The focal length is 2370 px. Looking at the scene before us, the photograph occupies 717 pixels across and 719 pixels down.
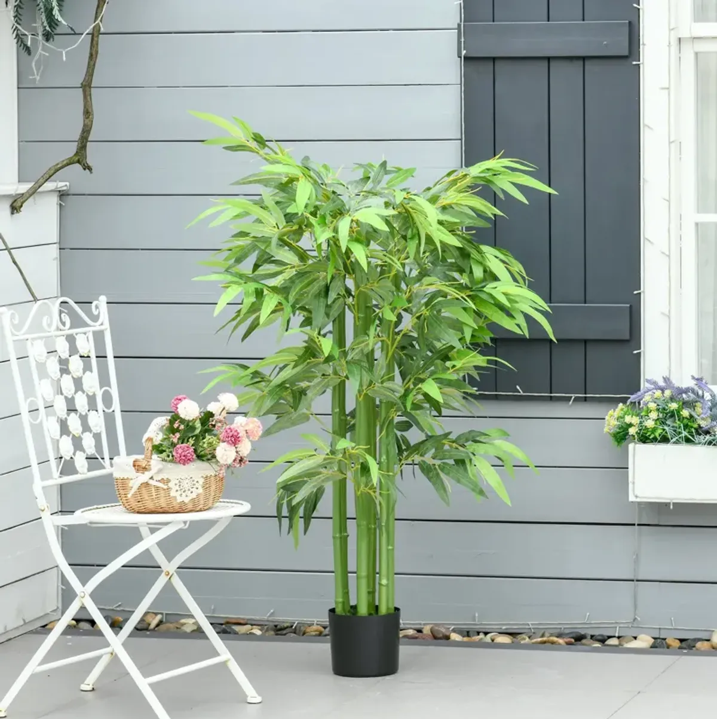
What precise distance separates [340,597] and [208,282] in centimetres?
159

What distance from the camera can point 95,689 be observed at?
6.68 metres

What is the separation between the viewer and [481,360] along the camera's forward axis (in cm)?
668

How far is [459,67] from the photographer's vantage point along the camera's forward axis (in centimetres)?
760

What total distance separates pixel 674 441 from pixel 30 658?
2.09 metres

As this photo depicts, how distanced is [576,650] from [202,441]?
5.85 feet

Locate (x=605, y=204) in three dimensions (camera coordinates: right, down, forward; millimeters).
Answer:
(777, -488, 7445)

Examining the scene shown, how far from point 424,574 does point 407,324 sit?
4.68 feet

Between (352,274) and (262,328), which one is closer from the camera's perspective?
(352,274)

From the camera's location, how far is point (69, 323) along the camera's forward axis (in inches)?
293

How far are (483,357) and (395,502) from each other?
572 mm

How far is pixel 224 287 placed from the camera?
20.5 ft

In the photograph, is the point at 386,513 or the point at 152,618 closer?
the point at 386,513

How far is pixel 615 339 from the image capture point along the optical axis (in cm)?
745

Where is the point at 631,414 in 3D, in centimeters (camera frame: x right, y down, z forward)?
(84, 17, 727)

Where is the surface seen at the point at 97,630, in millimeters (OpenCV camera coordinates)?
(-878, 911, 7977)

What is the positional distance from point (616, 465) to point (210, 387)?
4.56 feet

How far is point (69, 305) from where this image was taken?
27.1ft

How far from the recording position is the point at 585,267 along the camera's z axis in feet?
24.5

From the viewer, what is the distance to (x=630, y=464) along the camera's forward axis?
7.27 meters

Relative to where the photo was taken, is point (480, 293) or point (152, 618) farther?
point (152, 618)
